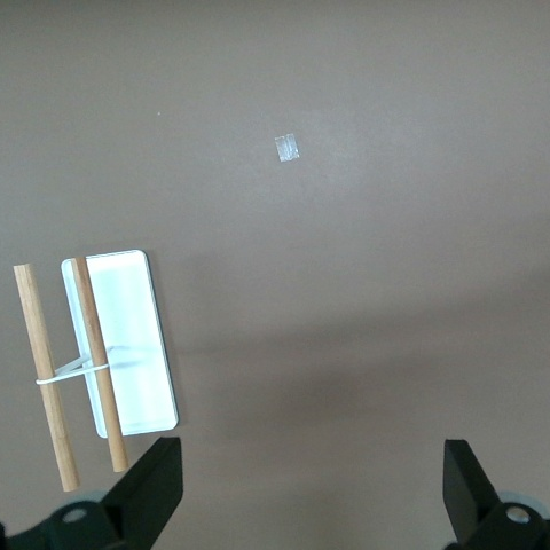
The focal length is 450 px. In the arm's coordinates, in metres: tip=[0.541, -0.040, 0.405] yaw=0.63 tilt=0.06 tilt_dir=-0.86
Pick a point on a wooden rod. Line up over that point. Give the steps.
Wooden rod: pixel (24, 272)
Spot straight below the gripper: (333, 280)
Offset right in the picture ≈ -0.300 m
Offset up in the picture ≈ 0.037 m
Picture right, in the arm's axes = (cos(yaw), sin(yaw)) = (cos(0.63), sin(0.63)) = (0.808, 0.589)
Picture up, in the arm's axes = (-sin(yaw), cos(yaw)) = (-0.589, 0.808)
Move = offset right * picture right + offset up * picture up = -0.300 * (0.808, 0.589) + 0.037 * (-0.589, 0.808) = (-0.264, -0.147) m
New position = tip + move = (0.541, -0.040) + (-0.264, -0.147) = (0.277, -0.187) m
Distance to move = sqrt((-0.264)^2 + (-0.147)^2) = 0.302 m
Lined up to begin with (within 0.02 m)? 0.302 >= 0.02, so no
